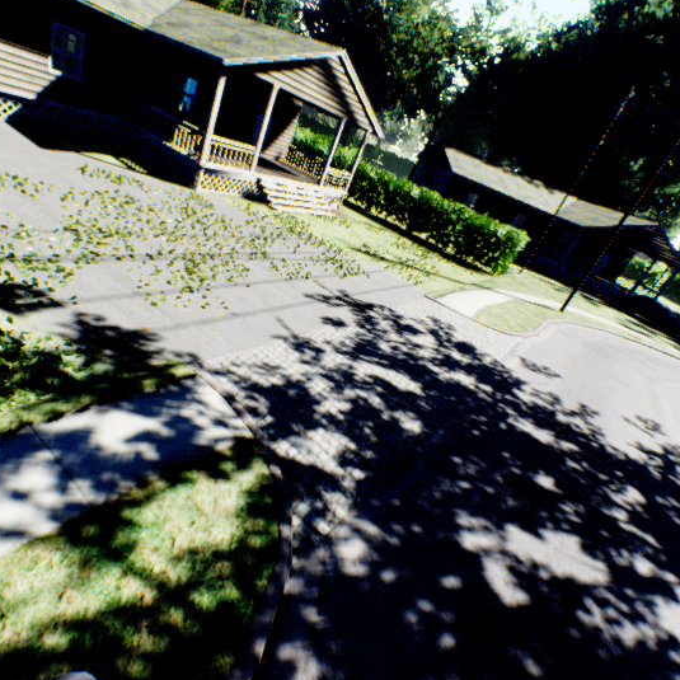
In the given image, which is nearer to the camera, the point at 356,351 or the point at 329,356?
the point at 329,356

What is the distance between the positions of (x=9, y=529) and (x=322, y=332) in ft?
20.4

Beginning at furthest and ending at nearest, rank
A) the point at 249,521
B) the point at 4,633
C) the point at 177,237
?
the point at 177,237
the point at 249,521
the point at 4,633

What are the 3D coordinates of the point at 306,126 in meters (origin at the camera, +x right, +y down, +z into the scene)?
(-6.08, -39.51, 72.70)

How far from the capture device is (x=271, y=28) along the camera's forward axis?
56.6 feet

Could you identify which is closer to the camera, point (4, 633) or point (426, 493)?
point (4, 633)

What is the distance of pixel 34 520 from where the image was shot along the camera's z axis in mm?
3536

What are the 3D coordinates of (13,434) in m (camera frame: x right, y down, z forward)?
(-3.28, 0.93, 4.10)

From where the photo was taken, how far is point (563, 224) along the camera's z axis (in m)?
36.9

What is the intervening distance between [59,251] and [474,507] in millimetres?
8502

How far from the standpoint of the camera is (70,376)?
199 inches

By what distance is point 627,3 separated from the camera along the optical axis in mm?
44451

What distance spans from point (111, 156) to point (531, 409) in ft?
53.3

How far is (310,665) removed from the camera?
3.53 metres

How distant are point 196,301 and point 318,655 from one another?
20.0 feet

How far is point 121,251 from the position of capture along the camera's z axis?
856 cm

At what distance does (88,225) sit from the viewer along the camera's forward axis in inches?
354

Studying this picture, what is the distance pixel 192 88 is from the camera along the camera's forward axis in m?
27.3

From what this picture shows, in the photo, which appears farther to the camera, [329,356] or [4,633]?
[329,356]

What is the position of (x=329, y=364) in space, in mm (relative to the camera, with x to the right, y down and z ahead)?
(-194, 435, 7782)

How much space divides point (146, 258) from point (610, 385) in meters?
14.4

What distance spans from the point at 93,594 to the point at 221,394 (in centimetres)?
281

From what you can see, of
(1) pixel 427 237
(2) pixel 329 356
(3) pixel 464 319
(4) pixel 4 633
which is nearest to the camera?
(4) pixel 4 633
